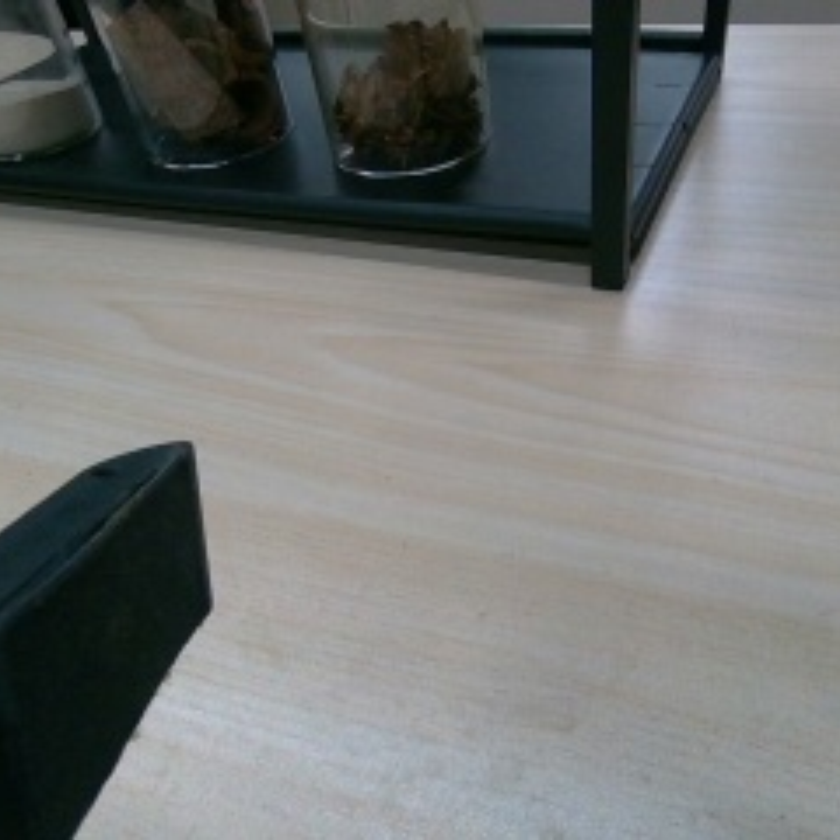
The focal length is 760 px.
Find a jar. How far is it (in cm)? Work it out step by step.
Position in the image: (393, 47)
Opposite edges: (316, 89), (488, 89)
Size in the image = 488 − 316 = 172 px
Physical size ≈ 6.3 cm
Distance = focal length × physical size / size in the image = 760 × 6.3 / 172 = 27.8 cm
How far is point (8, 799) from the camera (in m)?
0.055
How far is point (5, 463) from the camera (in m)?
0.197
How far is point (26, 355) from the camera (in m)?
0.236
